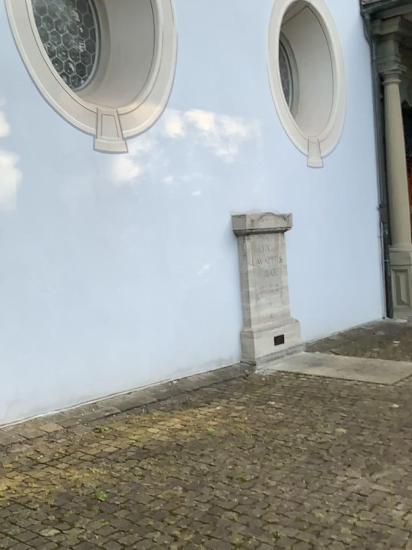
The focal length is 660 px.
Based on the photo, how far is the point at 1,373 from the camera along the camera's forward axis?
15.5 feet

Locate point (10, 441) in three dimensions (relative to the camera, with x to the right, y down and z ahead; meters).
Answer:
(-1.30, 1.10, 4.37)

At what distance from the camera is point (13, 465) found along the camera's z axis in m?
3.90

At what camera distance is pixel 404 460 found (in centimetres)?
383

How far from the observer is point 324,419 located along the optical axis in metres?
4.69

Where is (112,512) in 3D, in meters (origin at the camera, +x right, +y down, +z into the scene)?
(-0.46, 1.15, 3.23)

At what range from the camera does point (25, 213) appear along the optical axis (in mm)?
4929

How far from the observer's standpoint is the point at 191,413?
196 inches

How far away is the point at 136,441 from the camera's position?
433 cm

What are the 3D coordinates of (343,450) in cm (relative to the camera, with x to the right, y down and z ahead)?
(82, 105, 403)

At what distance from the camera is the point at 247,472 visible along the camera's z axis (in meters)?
3.72

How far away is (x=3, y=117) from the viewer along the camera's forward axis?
15.6ft
